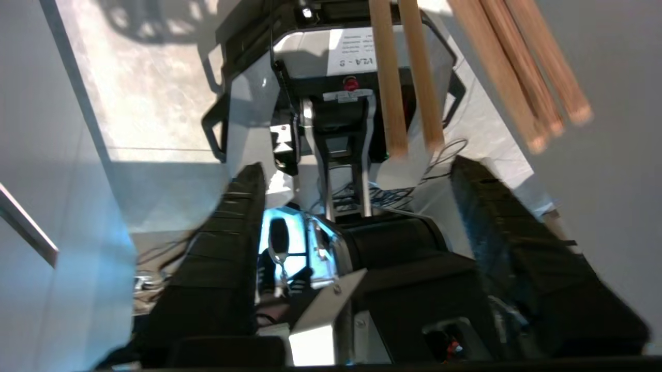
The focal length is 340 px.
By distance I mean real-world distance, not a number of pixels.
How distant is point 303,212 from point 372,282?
119.7cm

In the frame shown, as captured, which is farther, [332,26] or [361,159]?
[361,159]

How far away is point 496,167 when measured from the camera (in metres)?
1.618

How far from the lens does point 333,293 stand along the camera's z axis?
427 millimetres

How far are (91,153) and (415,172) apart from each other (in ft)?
2.770

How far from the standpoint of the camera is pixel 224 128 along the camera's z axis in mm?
693

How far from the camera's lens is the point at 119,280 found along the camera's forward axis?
1.104m

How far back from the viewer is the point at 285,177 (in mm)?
870

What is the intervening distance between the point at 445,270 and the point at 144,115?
34.42 inches

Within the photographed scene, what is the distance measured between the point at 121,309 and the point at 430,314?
1128 mm

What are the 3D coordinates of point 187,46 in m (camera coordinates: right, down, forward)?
(-0.328, -0.336, 0.770)

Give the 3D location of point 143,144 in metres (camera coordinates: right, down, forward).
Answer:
(-0.569, -0.144, 1.017)

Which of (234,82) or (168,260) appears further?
(168,260)

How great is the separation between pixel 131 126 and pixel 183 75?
24.9 centimetres

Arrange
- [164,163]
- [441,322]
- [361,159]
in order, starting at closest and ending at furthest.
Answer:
[441,322]
[361,159]
[164,163]

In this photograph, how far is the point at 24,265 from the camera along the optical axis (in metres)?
0.482

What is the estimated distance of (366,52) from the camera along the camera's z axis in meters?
0.576

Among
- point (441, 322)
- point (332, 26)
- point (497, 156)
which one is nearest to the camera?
point (441, 322)

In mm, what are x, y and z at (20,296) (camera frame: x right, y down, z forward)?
(-433, 147, 469)

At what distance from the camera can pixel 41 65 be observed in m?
0.545

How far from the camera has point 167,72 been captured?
32.17 inches

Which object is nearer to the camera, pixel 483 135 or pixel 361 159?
pixel 361 159

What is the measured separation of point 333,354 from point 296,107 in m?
0.466
